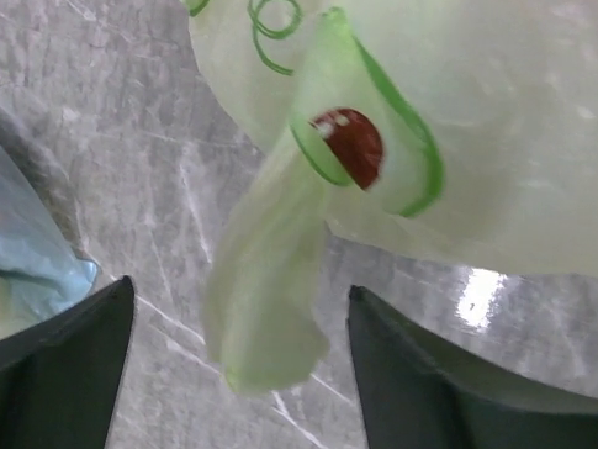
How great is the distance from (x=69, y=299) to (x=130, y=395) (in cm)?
6.7

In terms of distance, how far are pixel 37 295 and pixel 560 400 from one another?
26.0cm

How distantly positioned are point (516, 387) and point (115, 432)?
0.883 ft

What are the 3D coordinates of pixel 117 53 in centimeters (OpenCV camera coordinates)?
(-9.7, -9.2, 25.4)

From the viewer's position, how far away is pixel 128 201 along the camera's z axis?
10.31 inches

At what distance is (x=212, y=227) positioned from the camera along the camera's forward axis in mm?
256

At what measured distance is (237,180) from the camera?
0.25 metres

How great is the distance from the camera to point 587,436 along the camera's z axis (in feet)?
0.15

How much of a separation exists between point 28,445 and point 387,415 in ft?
0.24

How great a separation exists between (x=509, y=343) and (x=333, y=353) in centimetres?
8.6

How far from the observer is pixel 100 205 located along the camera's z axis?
0.27 metres

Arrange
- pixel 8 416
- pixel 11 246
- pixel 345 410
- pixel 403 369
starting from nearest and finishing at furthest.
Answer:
pixel 8 416
pixel 403 369
pixel 11 246
pixel 345 410

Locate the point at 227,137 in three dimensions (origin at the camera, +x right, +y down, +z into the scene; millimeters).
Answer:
(-37, -45, 251)

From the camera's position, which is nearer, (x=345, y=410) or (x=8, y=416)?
(x=8, y=416)

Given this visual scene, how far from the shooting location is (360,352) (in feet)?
0.45

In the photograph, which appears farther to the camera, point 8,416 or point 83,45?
point 83,45

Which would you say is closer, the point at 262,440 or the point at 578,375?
the point at 578,375

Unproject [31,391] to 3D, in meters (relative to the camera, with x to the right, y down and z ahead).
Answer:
(-0.048, 0.030, 0.082)

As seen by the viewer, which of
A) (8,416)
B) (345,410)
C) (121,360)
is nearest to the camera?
(8,416)

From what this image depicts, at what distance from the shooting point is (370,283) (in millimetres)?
247

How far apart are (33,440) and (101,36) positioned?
23.0cm

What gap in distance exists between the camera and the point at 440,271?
241 mm

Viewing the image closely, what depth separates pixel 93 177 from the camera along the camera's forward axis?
264 millimetres
